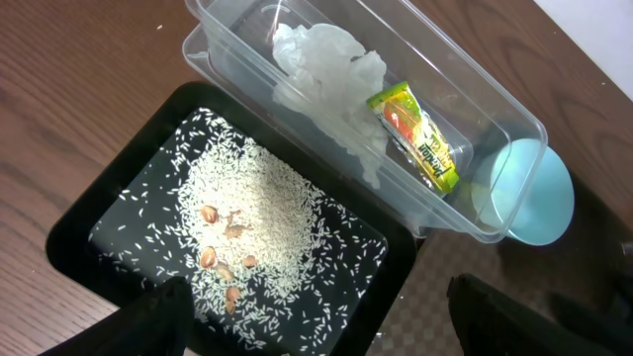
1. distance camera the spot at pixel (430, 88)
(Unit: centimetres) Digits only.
34.8
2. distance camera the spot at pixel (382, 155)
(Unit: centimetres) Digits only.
26.3
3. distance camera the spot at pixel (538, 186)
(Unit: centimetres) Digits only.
38.6
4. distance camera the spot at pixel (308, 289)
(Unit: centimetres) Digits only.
31.9
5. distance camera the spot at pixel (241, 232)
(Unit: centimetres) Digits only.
30.8
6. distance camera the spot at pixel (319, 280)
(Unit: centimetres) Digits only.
32.4
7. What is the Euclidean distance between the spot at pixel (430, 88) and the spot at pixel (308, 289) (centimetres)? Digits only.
24.8
